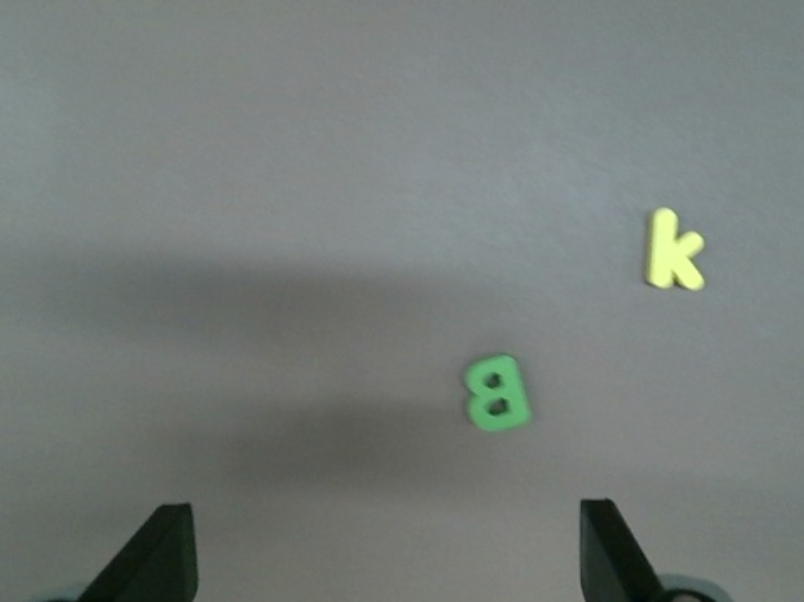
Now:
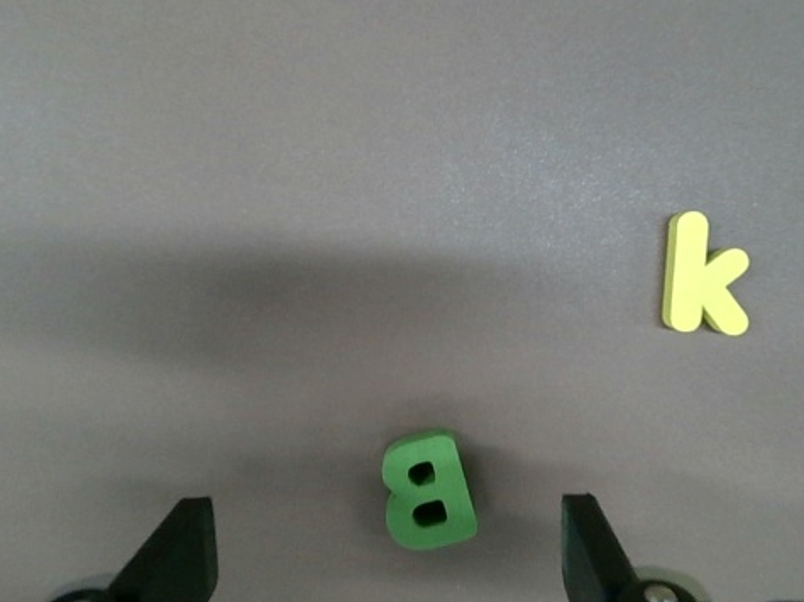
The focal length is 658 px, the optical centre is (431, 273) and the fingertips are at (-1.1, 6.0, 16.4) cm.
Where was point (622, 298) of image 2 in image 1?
[619, 265]
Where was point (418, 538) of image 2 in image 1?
[490, 423]
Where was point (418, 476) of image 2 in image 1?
[489, 382]
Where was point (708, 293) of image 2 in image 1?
[676, 262]
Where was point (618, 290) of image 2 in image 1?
[617, 260]
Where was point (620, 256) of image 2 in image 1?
[618, 238]
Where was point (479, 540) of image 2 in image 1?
[530, 426]
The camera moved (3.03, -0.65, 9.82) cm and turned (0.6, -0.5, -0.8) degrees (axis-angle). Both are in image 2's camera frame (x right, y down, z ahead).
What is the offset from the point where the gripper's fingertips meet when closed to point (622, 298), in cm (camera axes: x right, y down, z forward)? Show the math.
Same point in image 1: (619, 265)
Lens distortion: small
Corrected for the turn = (619, 265) rotated by (-0.6, 0.5, 0.8) degrees = (625, 275)
Shift in y = 275 − 298 = -23 px
Pixels from centre = 275 − 273 = 2 px
Depth = (focal length × move down − pixels from centre × move ahead) / shift = (658 × (-0.65) − 2 × 9.82) / (-23) = (-427.7 − 19.64) / (-23) = -447.34 / (-23) = 19.4 cm
Right of the camera = (x − centre x) × depth / focal length = (622 − 431) × 19.4 / 658 = 5.6 cm
Down from the camera = (y − centre y) × depth / focal length = (298 − 273) × 19.4 / 658 = 0.7 cm
Offset = (right, down, depth) − fingertips = (5.6, 0.7, 19.4) − (-1.1, 6.0, 16.4) = (6.7, -5.3, 3.0) cm
If I closed now, would that point be between the fingertips? no
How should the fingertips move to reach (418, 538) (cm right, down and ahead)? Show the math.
Same point in image 1: (490, 423)
Lens distortion: small
Corrected for the turn = (490, 423) rotated by (-0.6, 0.5, 0.8) degrees = (494, 431)
Shift in y = 431 − 538 = -107 px
Pixels from centre = 431 − 273 = 158 px
Depth = (focal length × move down − pixels from centre × move ahead) / shift = (658 × (-0.65) − 158 × 9.82) / (-107) = (-427.7 − 1551.56) / (-107) = -1979.26 / (-107) = 18.5 cm
Right of the camera = (x − centre x) × depth / focal length = (418 − 431) × 18.5 / 658 = -0.4 cm
Down from the camera = (y − centre y) × depth / focal length = (538 − 273) × 18.5 / 658 = 7.5 cm
Offset = (right, down, depth) − fingertips = (-0.4, 7.5, 18.5) − (-1.1, 6.0, 16.4) = (0.7, 1.5, 2.1) cm
If I closed now, would that point be between the fingertips? no
